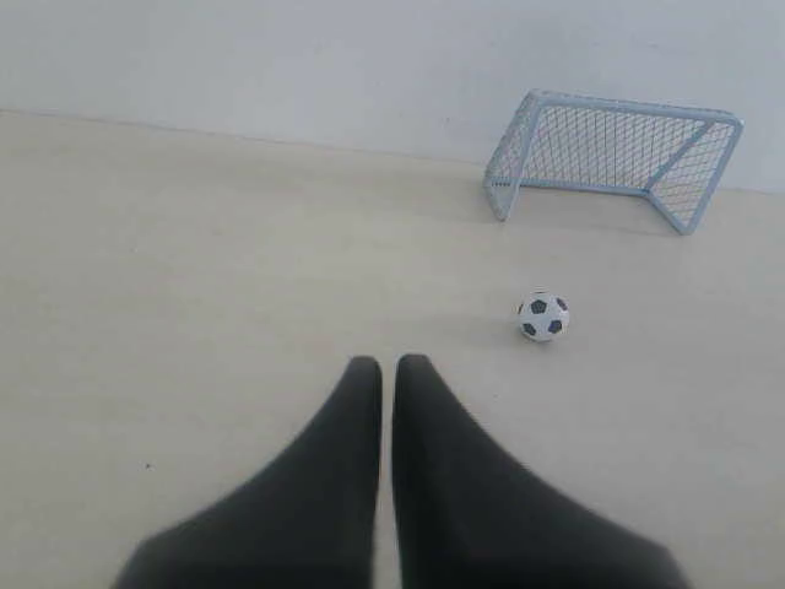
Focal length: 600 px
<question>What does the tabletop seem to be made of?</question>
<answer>Pale wood or a wood-look laminate</answer>
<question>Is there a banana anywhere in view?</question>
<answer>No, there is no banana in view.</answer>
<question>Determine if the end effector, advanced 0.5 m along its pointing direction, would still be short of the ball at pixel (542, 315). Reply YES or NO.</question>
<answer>NO</answer>
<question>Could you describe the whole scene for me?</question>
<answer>A small black and white soccer ball sits on a pale, mostly empty surface, with a light blue toy goal behind it near a plain whitish wall. Two dark gripper fingers reach in from the bottom of the view.</answer>
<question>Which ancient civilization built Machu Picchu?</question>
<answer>The Inca</answer>
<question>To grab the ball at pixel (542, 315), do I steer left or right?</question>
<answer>right</answer>
